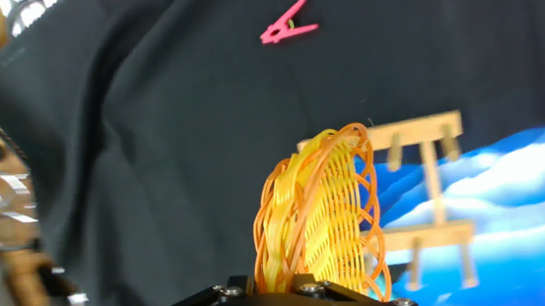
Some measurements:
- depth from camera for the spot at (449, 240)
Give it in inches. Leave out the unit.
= 17.7
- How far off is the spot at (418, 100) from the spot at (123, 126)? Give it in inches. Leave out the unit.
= 13.1
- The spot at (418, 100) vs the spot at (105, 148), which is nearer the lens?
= spot at (418, 100)
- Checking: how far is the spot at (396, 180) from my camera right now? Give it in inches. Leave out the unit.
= 18.1
